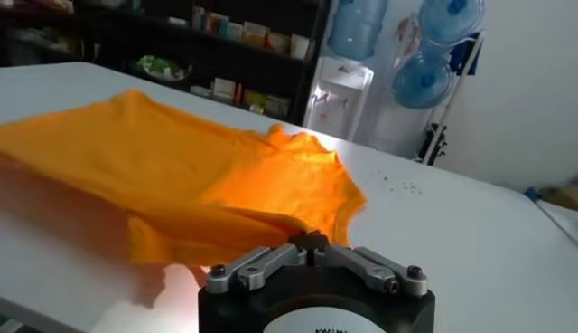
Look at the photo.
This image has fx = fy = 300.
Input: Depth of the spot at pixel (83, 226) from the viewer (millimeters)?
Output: 309 millimeters
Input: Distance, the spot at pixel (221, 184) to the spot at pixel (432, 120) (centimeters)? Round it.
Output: 173 centimeters
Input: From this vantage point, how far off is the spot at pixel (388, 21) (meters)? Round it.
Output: 1.64 meters
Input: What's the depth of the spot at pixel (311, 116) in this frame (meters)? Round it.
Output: 1.66 meters
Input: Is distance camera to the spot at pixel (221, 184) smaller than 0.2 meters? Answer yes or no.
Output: no
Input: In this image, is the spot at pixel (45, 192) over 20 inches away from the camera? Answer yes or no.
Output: no
